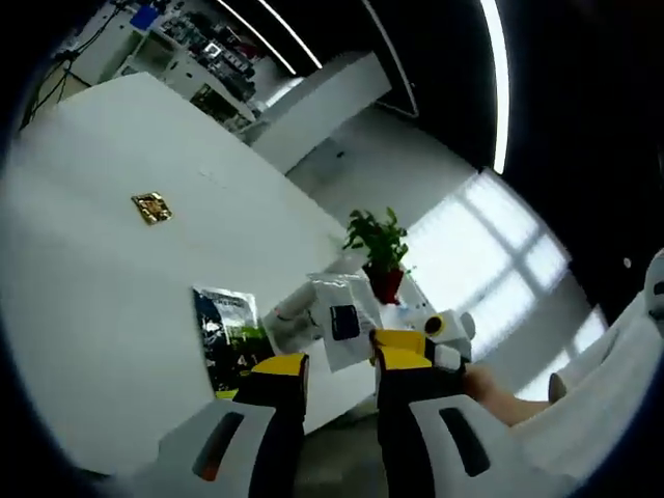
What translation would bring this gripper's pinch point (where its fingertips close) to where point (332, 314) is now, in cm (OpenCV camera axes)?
(0.0, -1.0, 0.5)

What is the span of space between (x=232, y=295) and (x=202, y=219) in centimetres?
16.8

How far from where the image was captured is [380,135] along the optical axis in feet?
10.426

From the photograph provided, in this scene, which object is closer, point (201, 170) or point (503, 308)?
point (201, 170)

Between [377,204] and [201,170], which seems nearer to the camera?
[201,170]

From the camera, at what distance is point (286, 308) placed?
1.061 feet

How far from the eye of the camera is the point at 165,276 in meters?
0.220

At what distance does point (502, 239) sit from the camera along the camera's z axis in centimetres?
202.0

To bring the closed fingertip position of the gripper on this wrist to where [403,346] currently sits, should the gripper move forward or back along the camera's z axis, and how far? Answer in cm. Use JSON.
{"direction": "forward", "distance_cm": 2.1}

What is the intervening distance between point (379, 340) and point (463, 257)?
8.185ft

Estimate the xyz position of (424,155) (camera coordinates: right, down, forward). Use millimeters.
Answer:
(1249, -1331, 2757)

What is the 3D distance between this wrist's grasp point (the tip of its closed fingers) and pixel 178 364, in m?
0.184

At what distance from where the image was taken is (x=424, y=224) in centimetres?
251.8

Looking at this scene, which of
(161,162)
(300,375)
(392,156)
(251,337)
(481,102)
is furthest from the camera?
(392,156)

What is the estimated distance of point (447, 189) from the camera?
2492 mm

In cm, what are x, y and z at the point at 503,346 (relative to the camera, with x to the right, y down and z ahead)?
(177.7, 103.8, 167.1)

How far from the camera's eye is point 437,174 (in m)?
2.603

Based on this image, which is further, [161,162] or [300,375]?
[161,162]

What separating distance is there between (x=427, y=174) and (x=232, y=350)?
2.994 m

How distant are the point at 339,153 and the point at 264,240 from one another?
3243 mm

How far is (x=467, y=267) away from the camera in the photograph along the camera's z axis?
2154 millimetres

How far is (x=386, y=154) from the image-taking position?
301.9 cm

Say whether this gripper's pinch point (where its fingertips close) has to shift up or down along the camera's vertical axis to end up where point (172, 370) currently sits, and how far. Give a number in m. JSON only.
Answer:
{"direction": "down", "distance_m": 0.075}

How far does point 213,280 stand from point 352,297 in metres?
0.250

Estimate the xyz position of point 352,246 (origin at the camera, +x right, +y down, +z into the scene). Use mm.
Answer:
(77, -11, 1120)

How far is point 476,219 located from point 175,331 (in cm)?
279.2

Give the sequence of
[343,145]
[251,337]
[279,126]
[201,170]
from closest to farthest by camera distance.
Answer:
1. [251,337]
2. [201,170]
3. [279,126]
4. [343,145]
